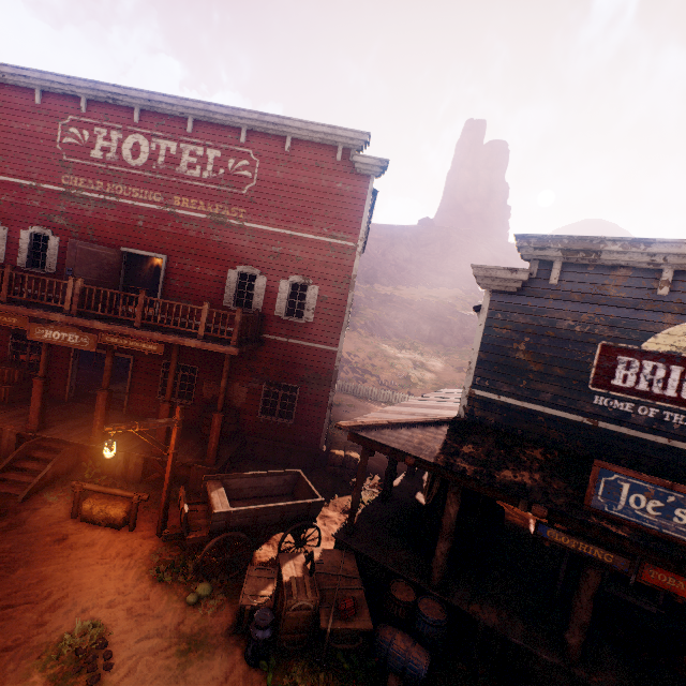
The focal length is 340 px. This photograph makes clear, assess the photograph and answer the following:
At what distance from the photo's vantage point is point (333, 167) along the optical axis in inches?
500

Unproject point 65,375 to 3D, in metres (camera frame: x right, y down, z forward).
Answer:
(-10.85, 1.28, 13.44)

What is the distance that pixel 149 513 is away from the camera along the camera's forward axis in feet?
30.9

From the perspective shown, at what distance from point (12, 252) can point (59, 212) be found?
7.89 ft

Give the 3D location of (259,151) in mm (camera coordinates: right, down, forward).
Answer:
(-3078, -7090, 12711)

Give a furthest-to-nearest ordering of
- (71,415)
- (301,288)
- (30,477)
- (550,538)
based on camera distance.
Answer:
(301,288), (71,415), (30,477), (550,538)

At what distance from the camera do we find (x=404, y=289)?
59938mm

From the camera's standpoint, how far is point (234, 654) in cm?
616

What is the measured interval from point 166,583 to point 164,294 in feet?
31.5

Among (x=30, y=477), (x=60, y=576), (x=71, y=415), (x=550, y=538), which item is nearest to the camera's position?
(x=550, y=538)

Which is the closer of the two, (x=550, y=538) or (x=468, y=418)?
(x=550, y=538)

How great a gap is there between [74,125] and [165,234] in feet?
16.8

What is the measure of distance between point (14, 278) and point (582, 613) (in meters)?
15.8

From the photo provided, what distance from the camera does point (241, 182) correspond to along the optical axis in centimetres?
1280

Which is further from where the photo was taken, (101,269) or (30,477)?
(101,269)

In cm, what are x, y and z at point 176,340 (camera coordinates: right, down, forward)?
(-484, -8, 995)

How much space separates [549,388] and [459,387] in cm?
2502

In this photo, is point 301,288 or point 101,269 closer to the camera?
point 101,269

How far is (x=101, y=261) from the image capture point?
12.6 metres

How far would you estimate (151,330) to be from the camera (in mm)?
9922

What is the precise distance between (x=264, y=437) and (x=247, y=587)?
6.78 m

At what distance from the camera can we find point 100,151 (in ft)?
42.0

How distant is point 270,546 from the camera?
9.05m
